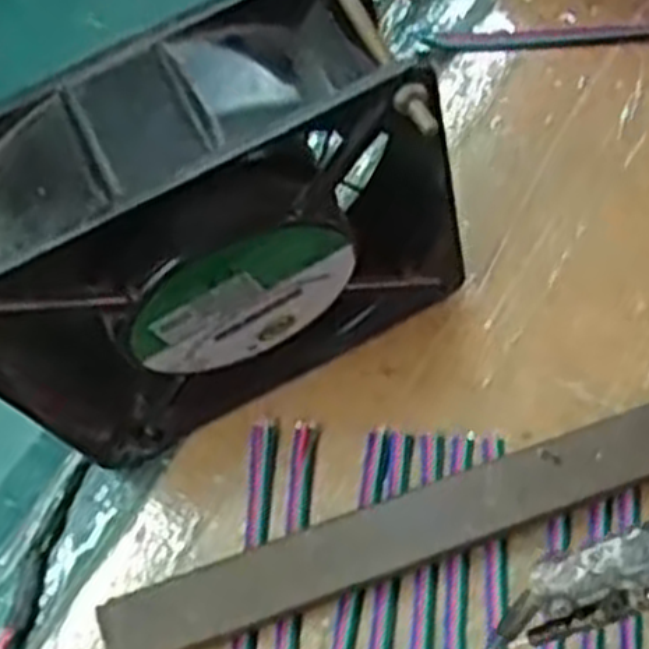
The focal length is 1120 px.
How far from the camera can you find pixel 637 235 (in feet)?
1.13

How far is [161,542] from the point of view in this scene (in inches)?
12.93

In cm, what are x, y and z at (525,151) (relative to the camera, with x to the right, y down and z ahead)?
(6.5, -5.6, 35.7)

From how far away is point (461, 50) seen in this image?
37.2cm

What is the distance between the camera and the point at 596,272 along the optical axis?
0.34 metres

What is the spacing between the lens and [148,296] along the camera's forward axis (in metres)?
0.26

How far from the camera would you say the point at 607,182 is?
352 mm

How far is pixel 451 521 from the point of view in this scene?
0.31 m

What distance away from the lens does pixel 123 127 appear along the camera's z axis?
23.7 centimetres

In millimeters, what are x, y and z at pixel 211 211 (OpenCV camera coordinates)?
(-25, -26, 259)

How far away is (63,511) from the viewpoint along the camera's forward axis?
0.34m

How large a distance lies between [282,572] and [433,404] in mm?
67

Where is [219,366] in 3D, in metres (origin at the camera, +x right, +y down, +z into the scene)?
(-0.027, 0.011, 0.305)
